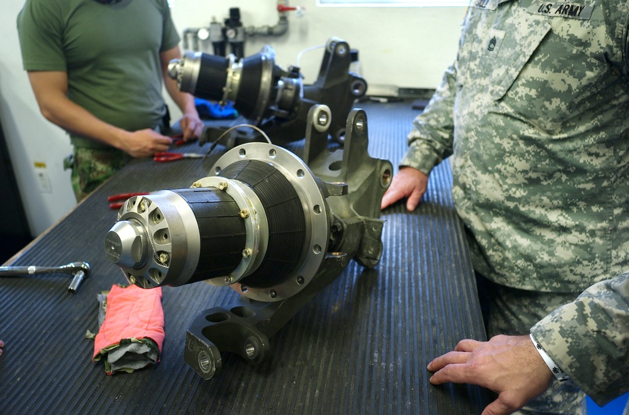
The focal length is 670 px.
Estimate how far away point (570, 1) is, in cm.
130.5
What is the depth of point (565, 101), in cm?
132.4
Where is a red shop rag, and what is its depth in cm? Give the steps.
Position in the image: (130, 329)
Endpoints: (117, 371), (143, 288)
Span in the image = √((143 − 117)² + (371 − 288)²) = 87 px
Actual span ≈ 15.7 cm
Distance from the camera = focal length × actual span / span in the image = 670 × 15.7 / 87 = 120.9 cm
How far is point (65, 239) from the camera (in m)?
1.527
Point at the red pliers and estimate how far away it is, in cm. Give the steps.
Position in the image: (174, 156)
Endpoints: (153, 157), (202, 154)
Span in the image = √((202 − 153)² + (157 − 154)²) = 49 px
Actual span ≈ 14.2 cm
Distance from the camera = focal length × actual span / span in the image = 670 × 14.2 / 49 = 194.2 cm
